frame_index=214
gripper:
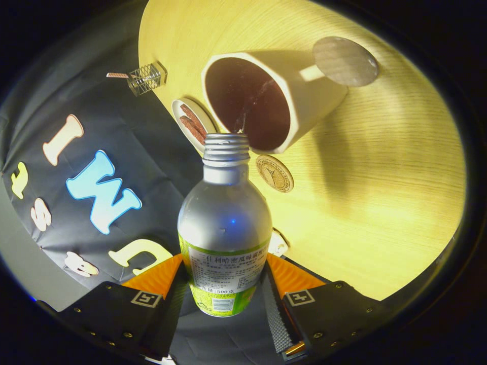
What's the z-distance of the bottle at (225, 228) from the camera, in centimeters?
8.4 centimetres
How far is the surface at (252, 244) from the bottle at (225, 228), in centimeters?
2.1 centimetres
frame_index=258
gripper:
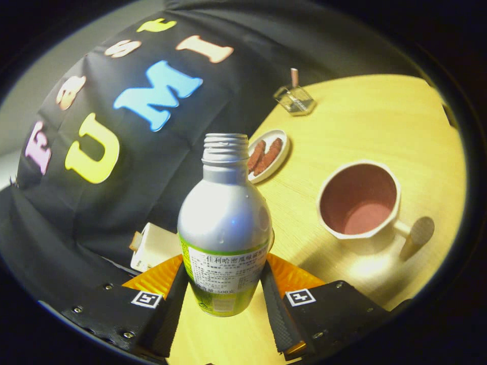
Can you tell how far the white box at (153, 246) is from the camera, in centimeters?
37.4 centimetres
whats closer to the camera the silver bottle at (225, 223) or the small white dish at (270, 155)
the silver bottle
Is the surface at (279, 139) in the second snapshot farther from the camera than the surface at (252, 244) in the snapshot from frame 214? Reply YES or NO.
YES
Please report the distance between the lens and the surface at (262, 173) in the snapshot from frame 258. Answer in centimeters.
42.6 centimetres
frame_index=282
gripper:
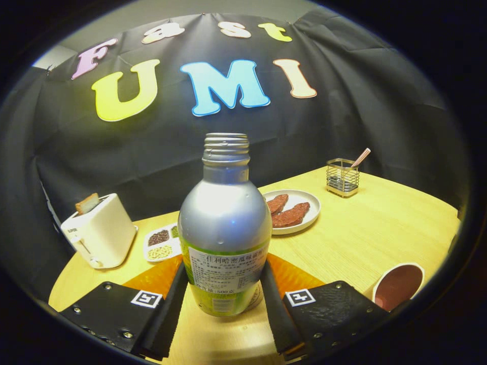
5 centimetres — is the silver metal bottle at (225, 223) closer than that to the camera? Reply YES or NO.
NO
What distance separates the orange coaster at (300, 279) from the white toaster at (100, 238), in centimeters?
36.2 centimetres
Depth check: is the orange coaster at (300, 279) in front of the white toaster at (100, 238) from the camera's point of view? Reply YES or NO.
YES
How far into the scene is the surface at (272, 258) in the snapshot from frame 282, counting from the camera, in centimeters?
12.5 centimetres
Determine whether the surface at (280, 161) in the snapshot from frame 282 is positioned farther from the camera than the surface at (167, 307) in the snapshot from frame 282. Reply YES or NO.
YES
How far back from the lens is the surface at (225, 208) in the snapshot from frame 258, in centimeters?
8.6 centimetres
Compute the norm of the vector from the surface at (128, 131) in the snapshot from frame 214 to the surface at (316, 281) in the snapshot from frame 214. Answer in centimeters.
79.7 centimetres
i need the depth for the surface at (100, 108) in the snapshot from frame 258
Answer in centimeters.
46.8 centimetres
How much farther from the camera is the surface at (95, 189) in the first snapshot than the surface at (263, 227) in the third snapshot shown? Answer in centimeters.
42.3 centimetres
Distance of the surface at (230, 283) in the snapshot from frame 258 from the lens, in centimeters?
9.3 centimetres
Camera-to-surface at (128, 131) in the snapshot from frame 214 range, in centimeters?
56.3 centimetres
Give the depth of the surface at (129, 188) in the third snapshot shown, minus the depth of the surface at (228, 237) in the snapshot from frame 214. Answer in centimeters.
42.5 centimetres
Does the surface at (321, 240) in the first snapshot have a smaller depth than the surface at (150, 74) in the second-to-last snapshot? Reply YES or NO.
YES
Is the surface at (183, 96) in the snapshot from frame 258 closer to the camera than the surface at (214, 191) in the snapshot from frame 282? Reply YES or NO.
NO
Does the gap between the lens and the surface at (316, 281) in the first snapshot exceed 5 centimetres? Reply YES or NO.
YES
